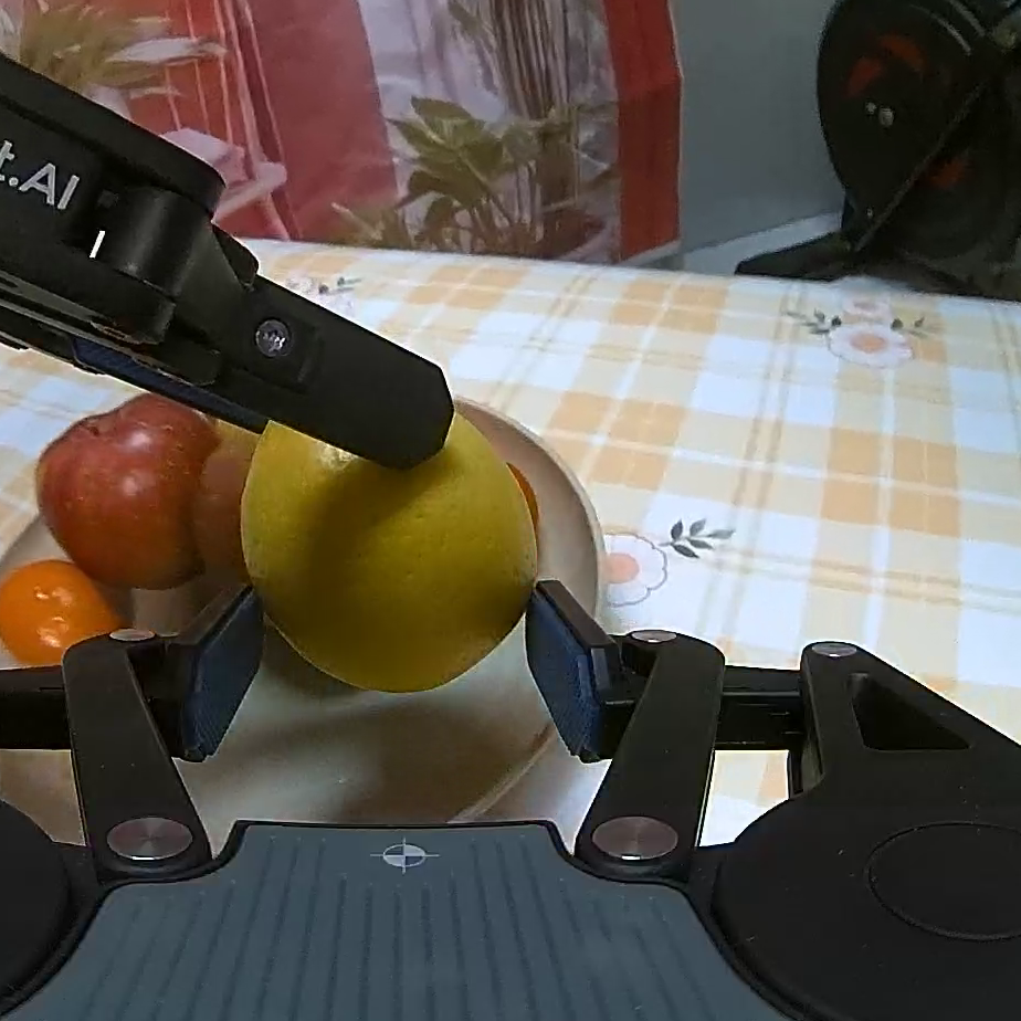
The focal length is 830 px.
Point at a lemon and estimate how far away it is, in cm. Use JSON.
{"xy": [391, 576], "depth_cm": 12.5}
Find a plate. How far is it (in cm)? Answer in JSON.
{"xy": [312, 750], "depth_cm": 20.5}
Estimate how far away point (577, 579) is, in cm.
21.8
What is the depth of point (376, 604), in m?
0.125
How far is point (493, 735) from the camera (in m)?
0.196
